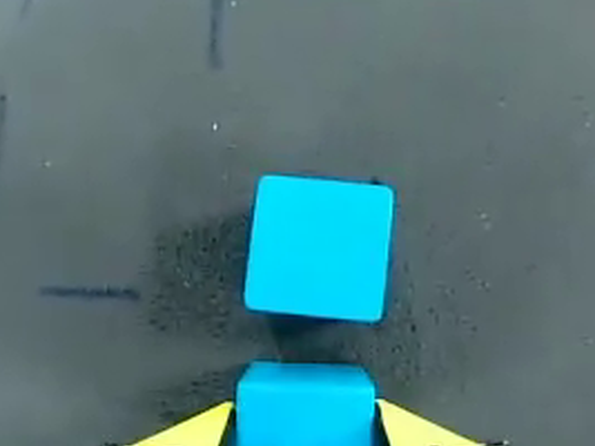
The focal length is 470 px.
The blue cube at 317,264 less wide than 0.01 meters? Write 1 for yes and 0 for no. 0
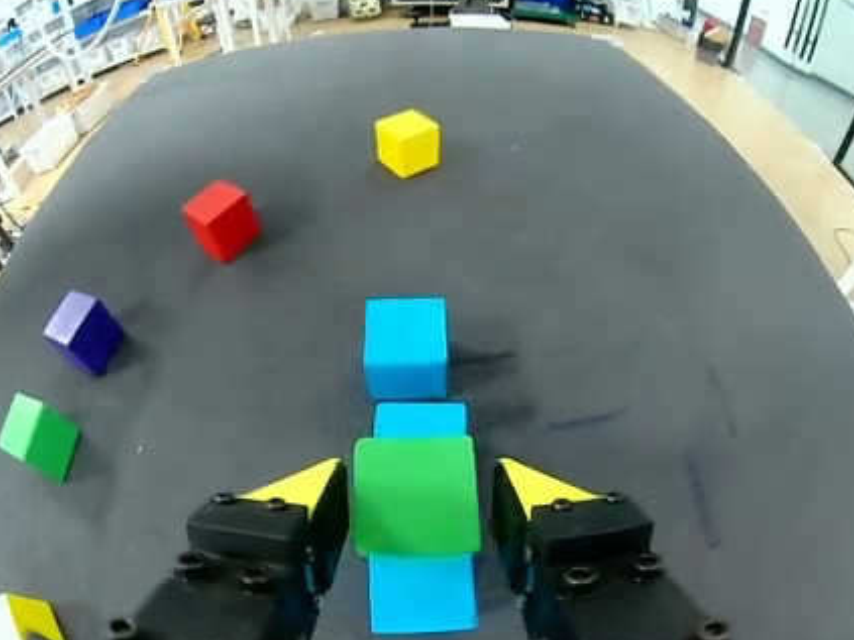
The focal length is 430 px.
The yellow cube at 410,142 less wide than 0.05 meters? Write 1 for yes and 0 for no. 1
